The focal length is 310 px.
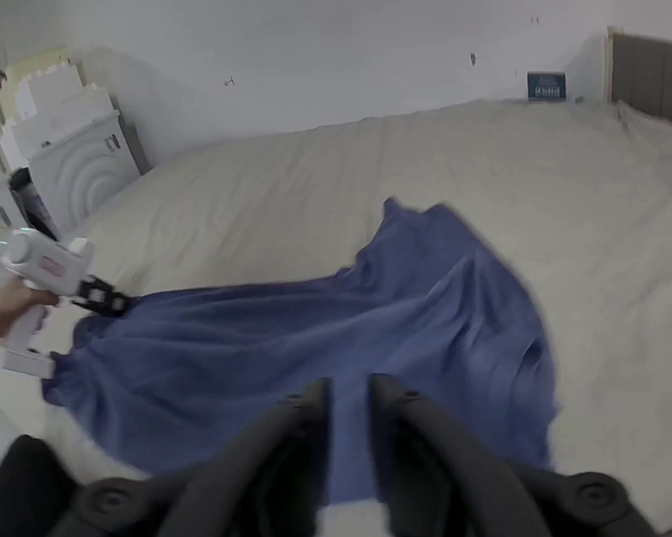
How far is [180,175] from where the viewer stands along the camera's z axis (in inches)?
36.93

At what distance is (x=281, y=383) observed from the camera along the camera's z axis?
0.929ft

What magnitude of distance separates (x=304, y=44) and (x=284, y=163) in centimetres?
60.3

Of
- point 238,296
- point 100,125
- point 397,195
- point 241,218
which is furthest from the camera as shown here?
point 100,125

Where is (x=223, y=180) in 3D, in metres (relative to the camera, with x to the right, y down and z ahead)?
(-0.305, -0.233, 0.770)

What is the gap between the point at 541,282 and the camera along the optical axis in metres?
0.300

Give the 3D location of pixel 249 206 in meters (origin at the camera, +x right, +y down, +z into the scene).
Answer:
(-0.177, -0.124, 0.600)

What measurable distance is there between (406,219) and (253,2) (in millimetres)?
1131

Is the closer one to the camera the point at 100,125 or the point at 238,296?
the point at 238,296

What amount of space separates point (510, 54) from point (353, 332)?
47.06 inches

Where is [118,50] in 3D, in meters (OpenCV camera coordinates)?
(-1.103, -1.042, 1.000)

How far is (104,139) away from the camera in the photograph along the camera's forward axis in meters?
1.063

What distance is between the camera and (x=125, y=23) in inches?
35.84

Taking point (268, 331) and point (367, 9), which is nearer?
point (268, 331)

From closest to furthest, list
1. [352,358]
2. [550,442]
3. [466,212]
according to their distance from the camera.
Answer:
[550,442], [352,358], [466,212]

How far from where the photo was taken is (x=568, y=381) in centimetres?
21.2

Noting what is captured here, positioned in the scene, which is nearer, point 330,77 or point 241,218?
point 241,218

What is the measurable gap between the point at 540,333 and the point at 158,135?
1.688 metres

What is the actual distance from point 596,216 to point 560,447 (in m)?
0.356

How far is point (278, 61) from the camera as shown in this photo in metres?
1.014

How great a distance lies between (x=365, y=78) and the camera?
1013 mm

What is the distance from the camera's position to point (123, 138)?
1.174 m

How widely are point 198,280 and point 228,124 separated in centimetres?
105.0
